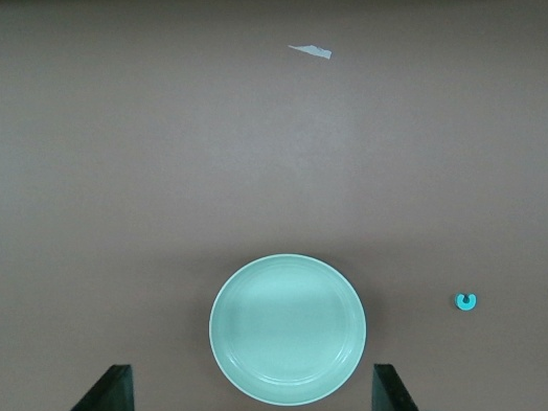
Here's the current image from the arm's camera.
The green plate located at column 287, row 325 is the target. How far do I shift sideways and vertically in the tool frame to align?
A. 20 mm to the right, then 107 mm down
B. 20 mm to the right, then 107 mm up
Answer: A
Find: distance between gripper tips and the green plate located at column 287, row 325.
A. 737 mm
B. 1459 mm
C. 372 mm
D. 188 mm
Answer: C
